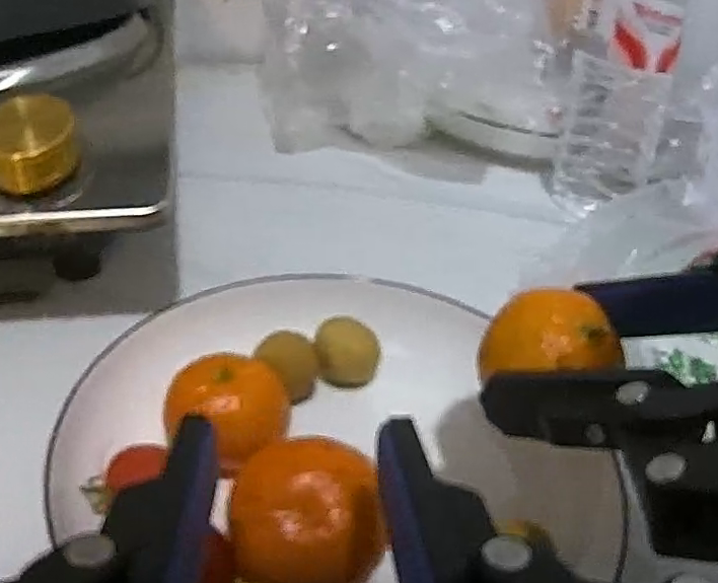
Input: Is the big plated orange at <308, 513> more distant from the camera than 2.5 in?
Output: yes
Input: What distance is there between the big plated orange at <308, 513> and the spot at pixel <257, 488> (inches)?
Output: 0.6
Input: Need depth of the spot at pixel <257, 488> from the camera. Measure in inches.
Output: 5.9
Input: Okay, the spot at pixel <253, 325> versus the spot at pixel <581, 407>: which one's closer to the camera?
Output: spot at pixel <581, 407>
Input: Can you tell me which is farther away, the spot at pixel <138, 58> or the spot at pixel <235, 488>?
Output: spot at pixel <138, 58>
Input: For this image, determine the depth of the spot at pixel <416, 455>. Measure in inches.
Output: 4.1
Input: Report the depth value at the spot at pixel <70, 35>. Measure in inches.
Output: 12.9
